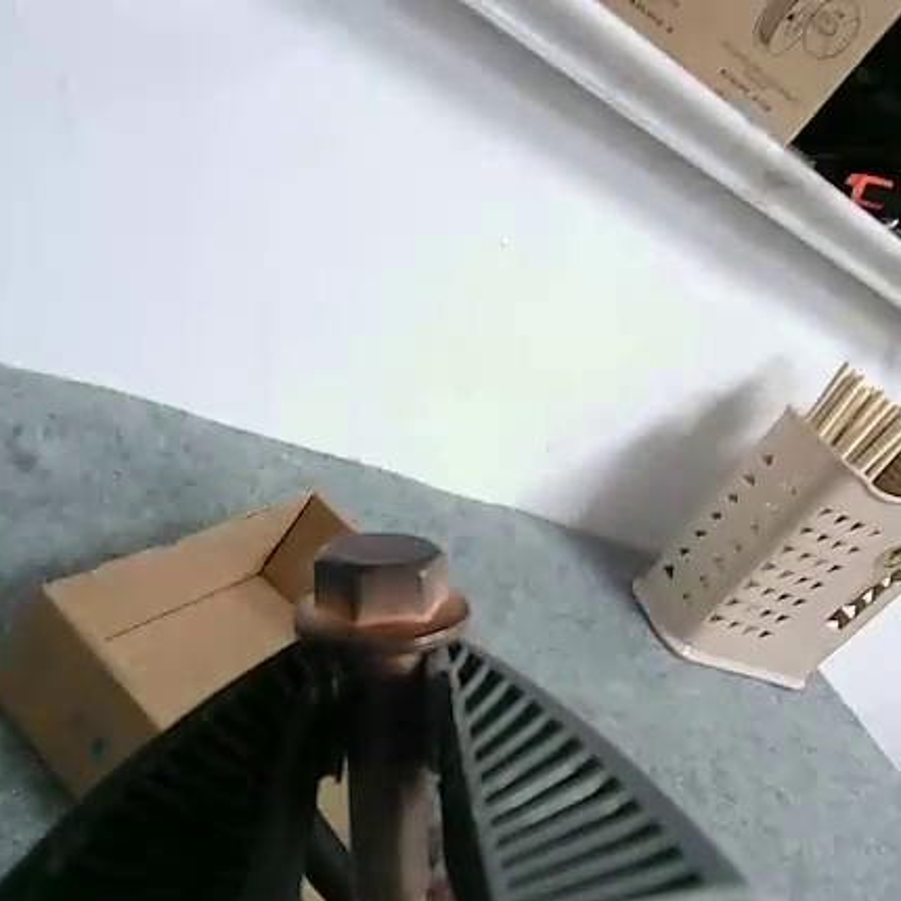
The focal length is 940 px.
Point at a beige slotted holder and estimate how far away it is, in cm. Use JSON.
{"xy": [803, 550], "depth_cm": 57.2}
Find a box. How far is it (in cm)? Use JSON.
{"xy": [776, 57], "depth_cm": 50.0}
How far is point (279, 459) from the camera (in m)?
0.527
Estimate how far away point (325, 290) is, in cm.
48.9
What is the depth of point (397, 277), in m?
0.498
